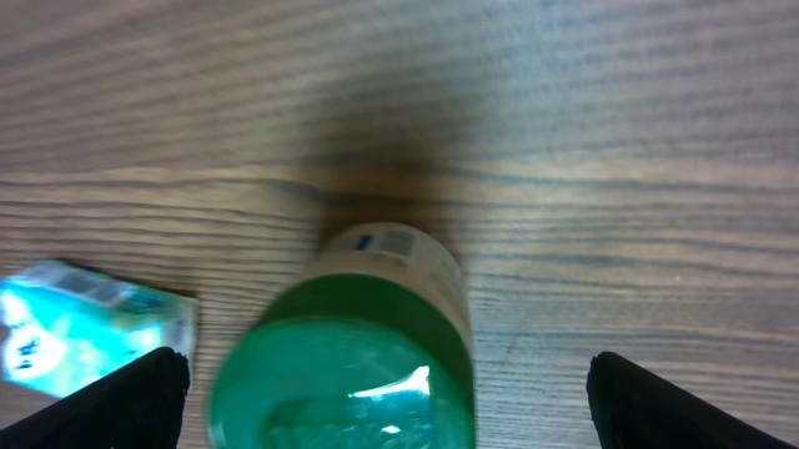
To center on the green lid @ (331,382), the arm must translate left.
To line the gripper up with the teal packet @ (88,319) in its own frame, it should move 12.6 centimeters left and 3.3 centimeters down.
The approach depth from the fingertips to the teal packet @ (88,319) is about 6.0 centimeters.
